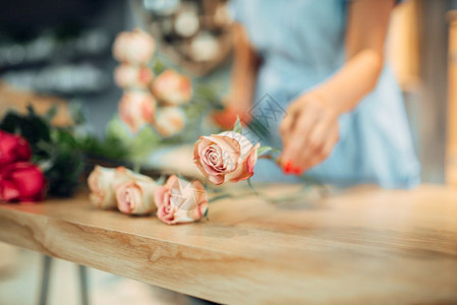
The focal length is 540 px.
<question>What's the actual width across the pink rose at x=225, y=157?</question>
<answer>53 mm</answer>
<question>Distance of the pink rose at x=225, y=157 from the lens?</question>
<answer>448 mm</answer>
